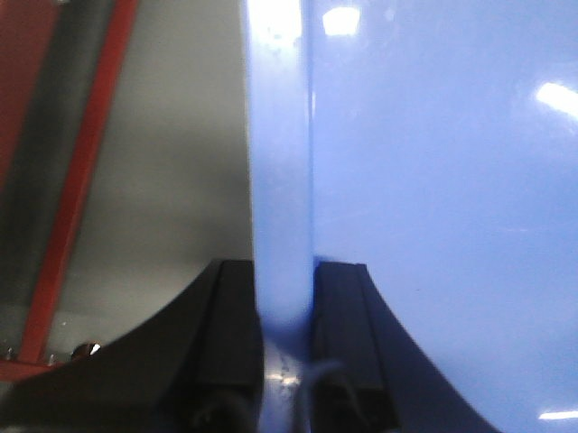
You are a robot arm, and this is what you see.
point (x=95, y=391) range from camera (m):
0.061
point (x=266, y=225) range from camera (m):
0.089
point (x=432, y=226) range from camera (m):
0.152
